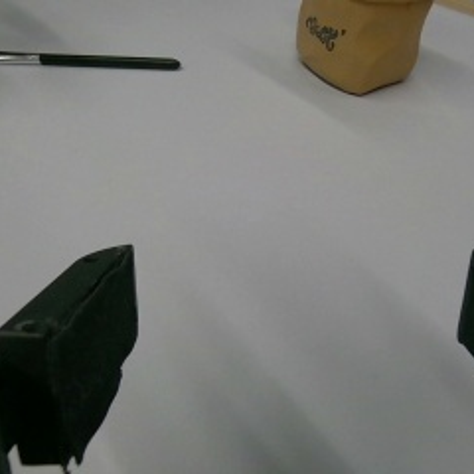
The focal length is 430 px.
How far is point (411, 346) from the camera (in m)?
0.162
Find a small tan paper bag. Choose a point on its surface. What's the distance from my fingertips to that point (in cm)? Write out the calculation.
Where the fingertips would meet: at (289, 269), depth ≈ 11.2 cm
Small tan paper bag: at (356, 34), depth ≈ 25.4 cm
Forward = object depth − fingertip depth = 25.4 − 11.2 = 14.2 cm
Right of the fingertips ≈ 5.1 cm
Down from the fingertips ≈ -13.0 cm
Total distance = √(forward² + right² + down²) = √(14.2² + 5.1² + (-13.0)²) = 19.9 cm
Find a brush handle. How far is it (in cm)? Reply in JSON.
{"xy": [52, 60], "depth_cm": 31.1}
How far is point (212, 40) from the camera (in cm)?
33.4
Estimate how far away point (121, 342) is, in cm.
8.7
